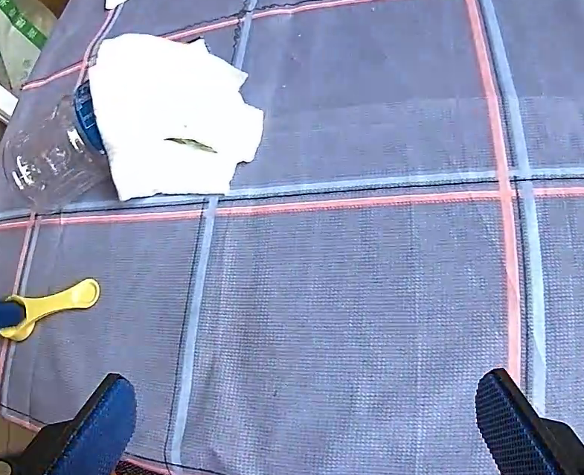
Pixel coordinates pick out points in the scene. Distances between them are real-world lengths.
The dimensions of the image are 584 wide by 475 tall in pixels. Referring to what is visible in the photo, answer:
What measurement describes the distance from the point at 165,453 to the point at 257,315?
0.298 ft

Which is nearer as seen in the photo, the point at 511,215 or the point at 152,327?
the point at 511,215

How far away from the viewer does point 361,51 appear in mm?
274

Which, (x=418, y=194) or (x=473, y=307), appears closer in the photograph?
(x=473, y=307)

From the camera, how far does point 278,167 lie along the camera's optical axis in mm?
260

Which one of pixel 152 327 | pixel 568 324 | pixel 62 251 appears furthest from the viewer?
pixel 62 251

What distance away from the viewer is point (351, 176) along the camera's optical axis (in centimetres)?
24.3

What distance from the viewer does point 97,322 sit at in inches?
10.46

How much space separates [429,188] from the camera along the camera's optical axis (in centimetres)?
22.5

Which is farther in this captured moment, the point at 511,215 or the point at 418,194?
the point at 418,194

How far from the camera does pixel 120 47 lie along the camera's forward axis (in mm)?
239

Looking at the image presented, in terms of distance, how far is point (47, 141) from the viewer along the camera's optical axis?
26.0 cm

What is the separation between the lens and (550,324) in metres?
0.180

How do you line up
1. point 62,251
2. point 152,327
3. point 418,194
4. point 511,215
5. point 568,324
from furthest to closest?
1. point 62,251
2. point 152,327
3. point 418,194
4. point 511,215
5. point 568,324

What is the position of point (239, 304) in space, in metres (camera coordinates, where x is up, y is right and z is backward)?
(-0.035, -0.028, -0.237)

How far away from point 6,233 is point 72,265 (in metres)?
0.104

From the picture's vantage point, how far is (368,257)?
0.222m

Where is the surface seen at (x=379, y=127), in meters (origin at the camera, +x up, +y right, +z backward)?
(0.062, 0.049, -0.248)

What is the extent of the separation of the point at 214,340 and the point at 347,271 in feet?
0.257

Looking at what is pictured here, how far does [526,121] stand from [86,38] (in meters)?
0.410

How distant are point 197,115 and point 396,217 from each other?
13.0 centimetres

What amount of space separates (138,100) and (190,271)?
103 millimetres

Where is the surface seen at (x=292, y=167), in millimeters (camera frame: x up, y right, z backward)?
(39, 0, -257)
